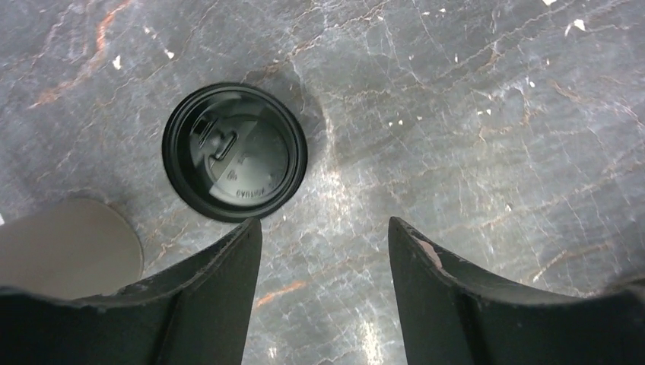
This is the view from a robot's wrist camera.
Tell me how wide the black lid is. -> Somewhere near 0.093 m.
